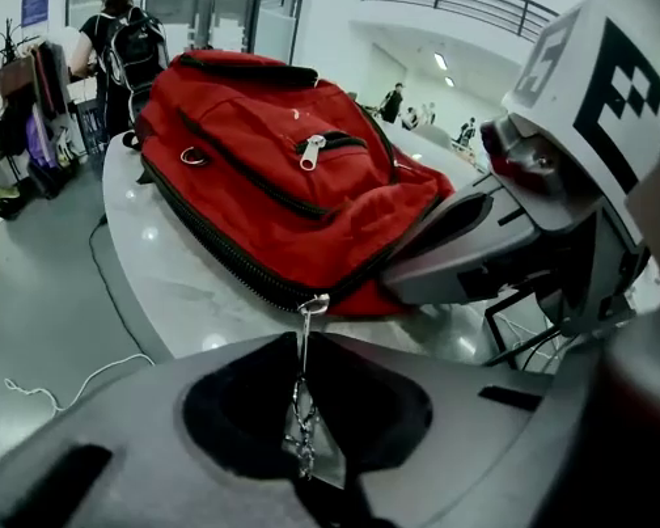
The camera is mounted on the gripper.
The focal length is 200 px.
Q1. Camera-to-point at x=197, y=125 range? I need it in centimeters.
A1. Approximately 14.3 centimetres.

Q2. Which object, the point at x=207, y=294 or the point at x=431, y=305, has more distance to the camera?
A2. The point at x=431, y=305.

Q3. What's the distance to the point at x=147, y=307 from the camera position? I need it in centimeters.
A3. Approximately 9.6 centimetres.

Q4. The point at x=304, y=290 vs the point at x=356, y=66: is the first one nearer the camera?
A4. Yes.

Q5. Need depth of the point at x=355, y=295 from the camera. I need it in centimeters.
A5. Approximately 13.6 centimetres.

